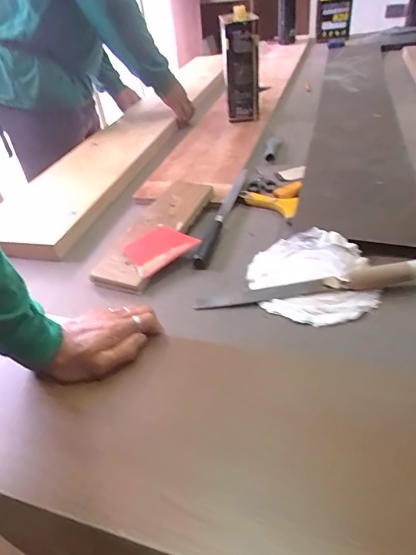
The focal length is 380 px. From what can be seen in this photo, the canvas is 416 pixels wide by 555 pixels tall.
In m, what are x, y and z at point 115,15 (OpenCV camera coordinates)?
(-0.211, -0.594, 0.860)

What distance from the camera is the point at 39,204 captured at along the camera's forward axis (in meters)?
1.10

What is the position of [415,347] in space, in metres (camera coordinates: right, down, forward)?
(0.251, 0.085, 0.459)

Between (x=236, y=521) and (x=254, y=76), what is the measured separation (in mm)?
979

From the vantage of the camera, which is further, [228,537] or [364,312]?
[364,312]

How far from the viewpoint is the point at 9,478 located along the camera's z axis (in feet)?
1.08

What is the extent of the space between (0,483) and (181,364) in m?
0.19

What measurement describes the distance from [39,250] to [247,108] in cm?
71.0

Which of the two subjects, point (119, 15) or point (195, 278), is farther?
point (119, 15)

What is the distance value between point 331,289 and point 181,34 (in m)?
2.31

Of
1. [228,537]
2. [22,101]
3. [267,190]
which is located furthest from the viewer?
[22,101]

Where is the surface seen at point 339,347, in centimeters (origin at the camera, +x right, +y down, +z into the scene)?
(15.7, 8.3, 45.2)

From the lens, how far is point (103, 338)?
1.327 feet

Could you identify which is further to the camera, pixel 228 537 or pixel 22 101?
pixel 22 101

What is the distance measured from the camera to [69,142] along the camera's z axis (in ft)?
3.40

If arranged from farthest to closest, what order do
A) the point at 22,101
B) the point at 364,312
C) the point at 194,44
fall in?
the point at 194,44
the point at 22,101
the point at 364,312

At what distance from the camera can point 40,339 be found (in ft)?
1.24

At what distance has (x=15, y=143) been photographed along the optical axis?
1.05 meters

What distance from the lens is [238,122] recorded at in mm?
1135

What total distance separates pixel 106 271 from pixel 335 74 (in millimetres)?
1758

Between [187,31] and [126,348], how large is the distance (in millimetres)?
2365

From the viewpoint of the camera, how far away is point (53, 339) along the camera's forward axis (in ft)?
1.28

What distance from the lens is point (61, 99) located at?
1.02 metres
